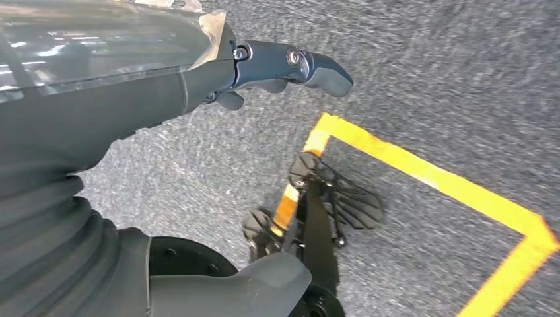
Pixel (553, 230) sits 11.8 in from the camera.
